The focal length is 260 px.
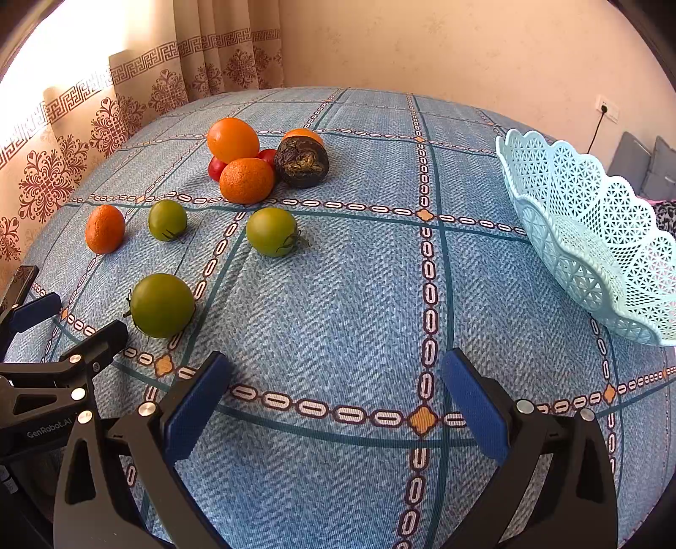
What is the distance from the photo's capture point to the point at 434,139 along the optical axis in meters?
0.244

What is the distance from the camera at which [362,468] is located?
0.083 metres

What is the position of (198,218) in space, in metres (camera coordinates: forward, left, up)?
(0.172, 0.102, 0.045)

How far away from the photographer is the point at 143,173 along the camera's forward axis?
21.9 centimetres

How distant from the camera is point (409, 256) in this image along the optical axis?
0.147 m

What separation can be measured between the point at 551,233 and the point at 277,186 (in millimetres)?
186

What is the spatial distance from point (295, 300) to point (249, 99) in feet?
1.366

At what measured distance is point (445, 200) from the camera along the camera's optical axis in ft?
0.590

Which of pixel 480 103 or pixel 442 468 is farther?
pixel 480 103

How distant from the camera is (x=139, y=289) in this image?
0.101 metres

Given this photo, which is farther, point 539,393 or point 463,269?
point 463,269

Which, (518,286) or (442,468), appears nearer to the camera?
(442,468)

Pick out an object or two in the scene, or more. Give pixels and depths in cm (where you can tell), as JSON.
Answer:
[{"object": "dark wrinkled fruit", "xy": [301, 161], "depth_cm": 16.9}, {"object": "lone orange", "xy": [104, 229]}, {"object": "mandarin", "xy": [247, 180], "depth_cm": 15.5}, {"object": "smooth orange fruit", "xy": [233, 139], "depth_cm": 16.0}, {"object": "pale blue lattice basket", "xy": [592, 237]}, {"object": "socket", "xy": [606, 109]}]

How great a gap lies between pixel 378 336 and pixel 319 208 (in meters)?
0.098

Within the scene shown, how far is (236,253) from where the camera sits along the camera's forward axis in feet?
0.490

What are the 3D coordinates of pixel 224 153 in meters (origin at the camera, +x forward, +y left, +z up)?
(0.165, 0.083, 0.093)

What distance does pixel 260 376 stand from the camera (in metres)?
0.108

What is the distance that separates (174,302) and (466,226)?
18.3 cm
